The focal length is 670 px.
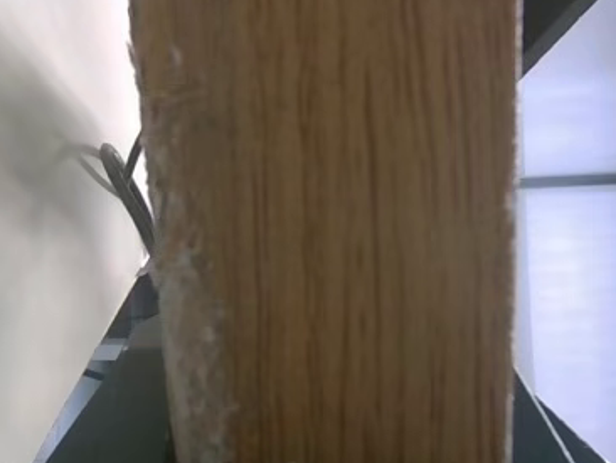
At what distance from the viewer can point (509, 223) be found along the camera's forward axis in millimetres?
60

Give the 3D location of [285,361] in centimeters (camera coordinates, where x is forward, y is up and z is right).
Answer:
(5.7, -1.1, -0.2)

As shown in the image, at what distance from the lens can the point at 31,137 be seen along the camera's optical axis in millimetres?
237

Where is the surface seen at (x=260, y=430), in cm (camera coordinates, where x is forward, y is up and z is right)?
(5.7, -1.7, -0.4)

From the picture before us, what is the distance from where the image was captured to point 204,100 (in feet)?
0.188

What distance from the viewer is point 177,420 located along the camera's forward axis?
0.194 ft

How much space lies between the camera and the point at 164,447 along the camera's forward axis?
0.062m

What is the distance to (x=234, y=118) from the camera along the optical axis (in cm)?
5.7

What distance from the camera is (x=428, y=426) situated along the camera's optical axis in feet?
0.193

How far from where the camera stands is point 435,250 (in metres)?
0.059

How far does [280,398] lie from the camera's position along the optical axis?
0.057m
